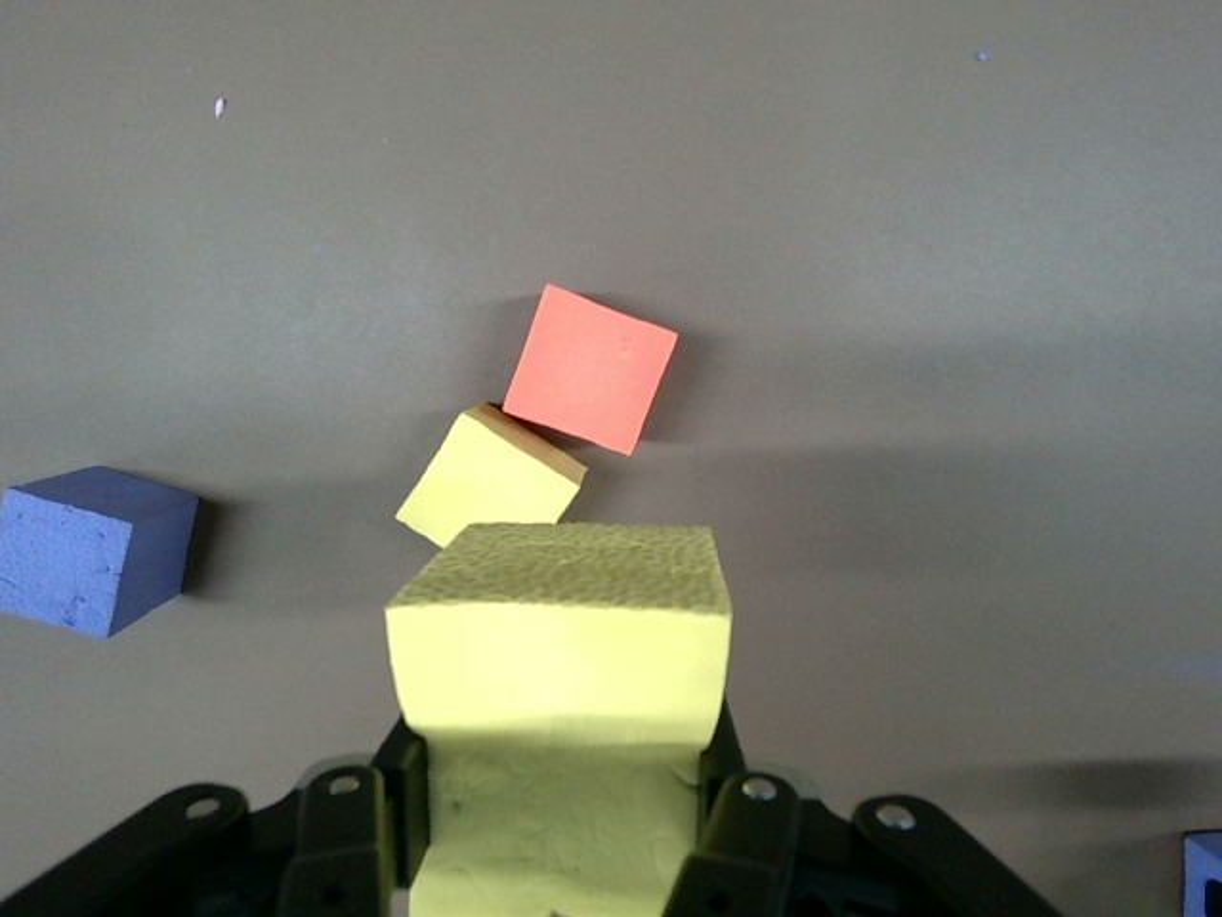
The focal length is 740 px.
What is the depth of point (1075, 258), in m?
0.379
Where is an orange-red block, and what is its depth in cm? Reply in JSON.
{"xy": [592, 367], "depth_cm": 32.9}
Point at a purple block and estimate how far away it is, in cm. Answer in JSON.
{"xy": [90, 551], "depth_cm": 34.3}
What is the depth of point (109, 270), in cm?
37.9
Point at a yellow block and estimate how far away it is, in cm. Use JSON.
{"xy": [558, 631], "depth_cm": 12.3}
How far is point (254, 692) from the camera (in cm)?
41.8
